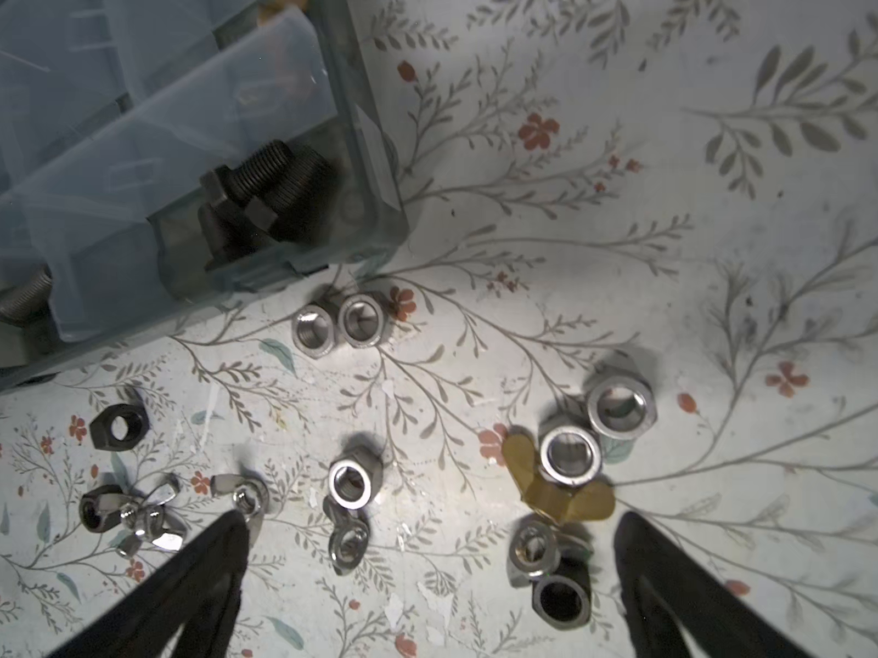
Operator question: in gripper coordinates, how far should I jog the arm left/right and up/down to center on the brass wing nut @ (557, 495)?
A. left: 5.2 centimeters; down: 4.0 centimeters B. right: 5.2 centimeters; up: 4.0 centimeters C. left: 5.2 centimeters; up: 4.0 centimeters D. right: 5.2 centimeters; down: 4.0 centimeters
D

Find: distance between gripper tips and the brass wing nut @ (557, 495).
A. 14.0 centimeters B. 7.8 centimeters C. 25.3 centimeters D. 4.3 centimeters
B

